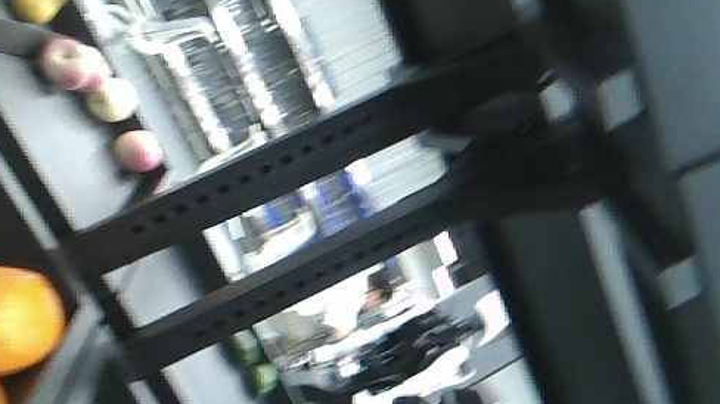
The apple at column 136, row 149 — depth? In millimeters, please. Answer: 1404 millimeters
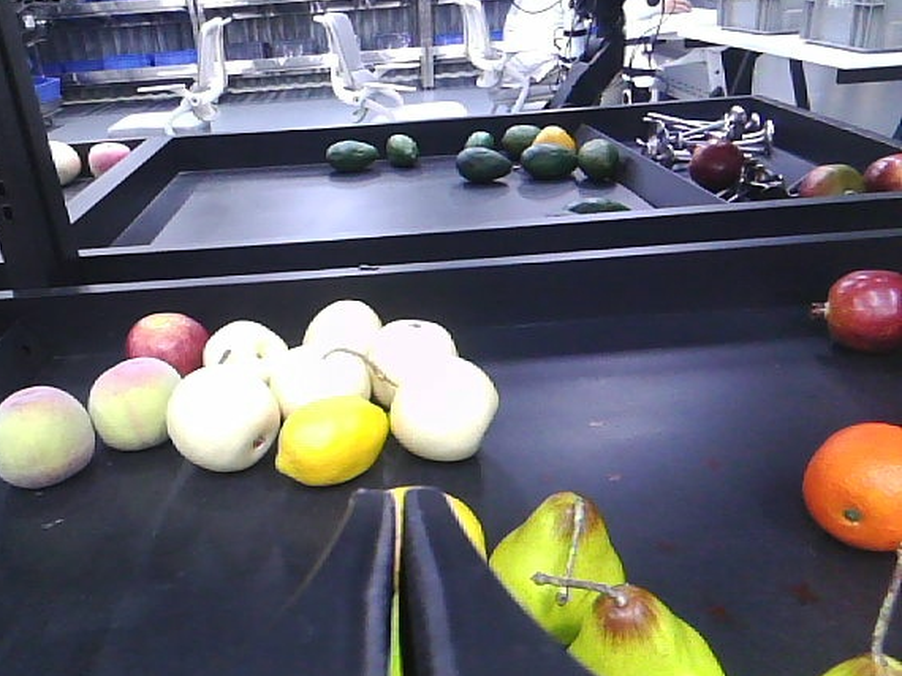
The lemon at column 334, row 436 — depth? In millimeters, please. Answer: 578 millimeters
